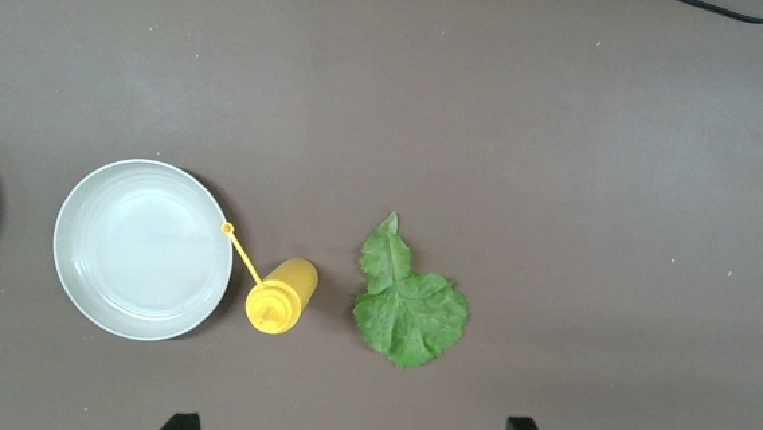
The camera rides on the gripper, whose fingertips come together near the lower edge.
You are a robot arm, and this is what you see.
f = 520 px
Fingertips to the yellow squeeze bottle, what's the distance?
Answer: 27.7cm.
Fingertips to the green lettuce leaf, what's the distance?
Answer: 40.3cm.
